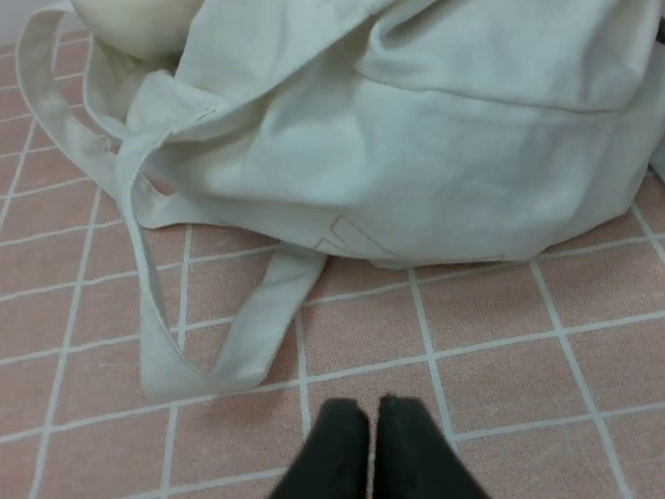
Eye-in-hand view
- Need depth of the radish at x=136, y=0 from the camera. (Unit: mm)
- Roughly 317 millimeters
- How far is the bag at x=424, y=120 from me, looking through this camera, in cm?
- Roughly 25.4 centimeters
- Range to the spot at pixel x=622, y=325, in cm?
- Roughly 29.8 centimeters
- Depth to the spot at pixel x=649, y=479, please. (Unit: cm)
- Roughly 25.3 centimeters
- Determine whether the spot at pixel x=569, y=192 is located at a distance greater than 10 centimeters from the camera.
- Yes
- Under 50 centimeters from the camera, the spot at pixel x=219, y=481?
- Yes
